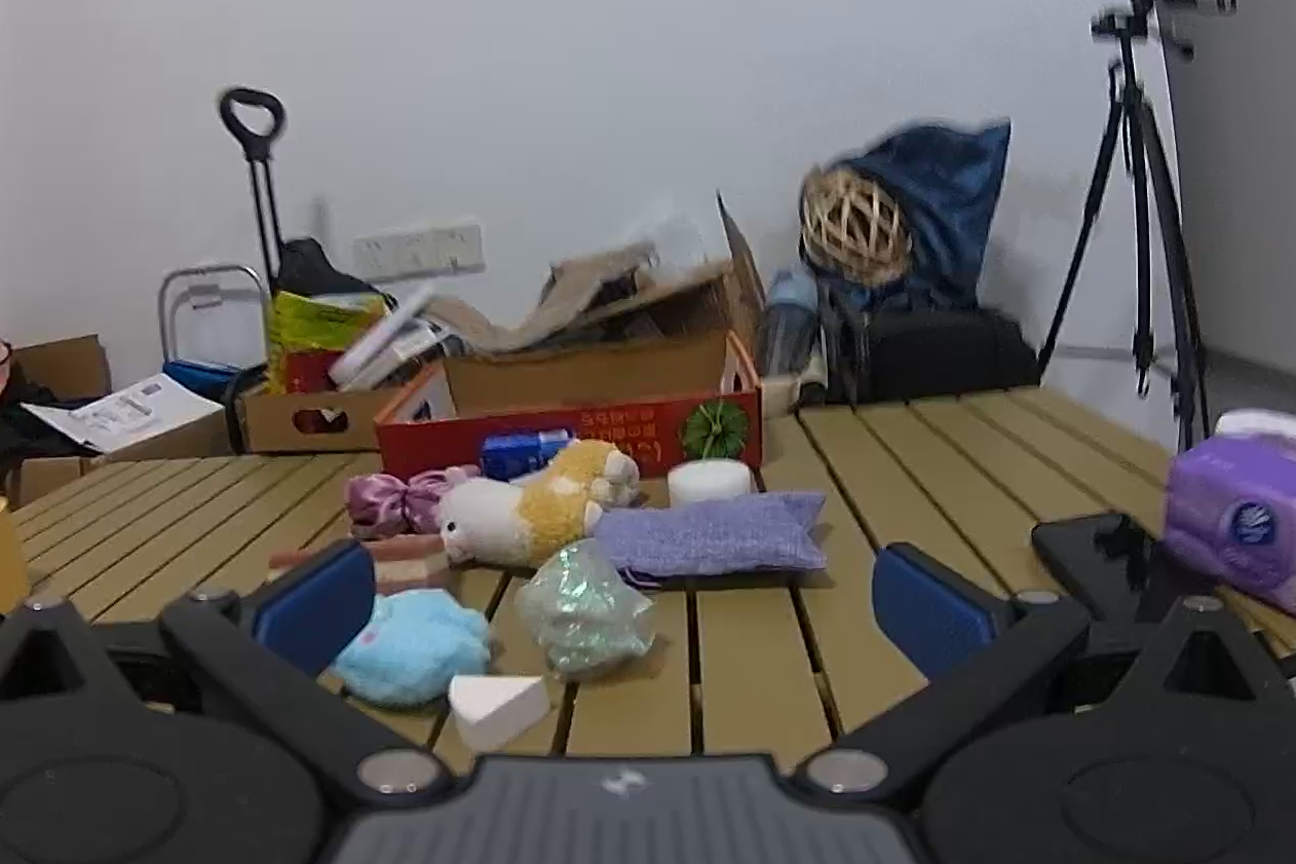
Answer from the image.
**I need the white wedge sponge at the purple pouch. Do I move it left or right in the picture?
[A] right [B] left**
[A] right

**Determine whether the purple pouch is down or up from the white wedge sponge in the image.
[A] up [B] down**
[A] up

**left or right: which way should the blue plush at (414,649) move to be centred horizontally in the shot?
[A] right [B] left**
[A] right

